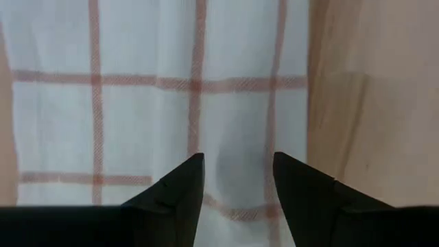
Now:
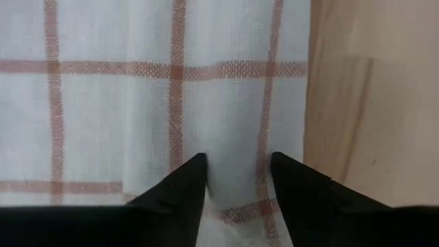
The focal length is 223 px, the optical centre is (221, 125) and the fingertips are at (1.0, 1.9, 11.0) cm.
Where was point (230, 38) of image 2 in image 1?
[240, 58]
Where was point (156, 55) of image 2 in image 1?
[179, 71]
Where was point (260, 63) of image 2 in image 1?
[265, 78]
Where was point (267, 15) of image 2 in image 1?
[271, 39]
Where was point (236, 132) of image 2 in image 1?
[244, 137]
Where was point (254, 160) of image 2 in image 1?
[260, 161]
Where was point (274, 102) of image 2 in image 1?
[278, 112]
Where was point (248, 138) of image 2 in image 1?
[255, 142]
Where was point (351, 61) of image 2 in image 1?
[349, 77]
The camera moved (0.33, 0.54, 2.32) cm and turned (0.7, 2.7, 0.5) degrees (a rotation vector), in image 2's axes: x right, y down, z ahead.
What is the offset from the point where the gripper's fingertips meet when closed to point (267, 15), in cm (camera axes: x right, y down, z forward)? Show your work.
Same point in image 1: (271, 39)
Lens distortion: small
Without the rotation = (271, 39) rotated by (-0.7, -2.7, -0.5) degrees = (259, 43)
Parallax in y = 43 - 15 = 28 px
Pixels from centre = 43 - 125 = -82 px
Depth = (focal length × move down - pixels from centre × move ahead) / parallax = (223 × 0.54 - (-82) × 2.32) / 28 = (120.42 - (-190.24)) / 28 = 310.66 / 28 = 11.1 cm
Right of the camera = (x - centre x) × depth / focal length = (267 - 221) × 11.1 / 223 = 2.3 cm
Down from the camera = (y - centre y) × depth / focal length = (15 - 125) × 11.1 / 223 = -5.5 cm
Offset = (right, down, depth) - fingertips = (2.3, -5.5, 11.1) - (1.0, 1.9, 11.0) = (1.3, -7.4, 0.1) cm
Is that point where the fingertips would close? no
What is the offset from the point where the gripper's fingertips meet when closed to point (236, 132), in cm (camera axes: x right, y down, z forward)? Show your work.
Same point in image 1: (244, 137)
Lens distortion: small
Without the rotation = (244, 137) rotated by (-0.7, -2.7, -0.5) degrees = (234, 140)
Parallax in y = 140 - 132 = 8 px, too small to triangulate
Depth by eye ≈ 10.9 cm
Right of the camera = (x - centre x) × depth / focal length = (236 - 221) × 10.9 / 223 = 0.7 cm
Down from the camera = (y - centre y) × depth / focal length = (132 - 125) × 10.9 / 223 = 0.3 cm
Offset = (right, down, depth) - fingertips = (0.7, 0.3, 10.9) - (1.0, 1.9, 11.0) = (-0.3, -1.6, -0.1) cm
Is that point where the fingertips would close? maybe
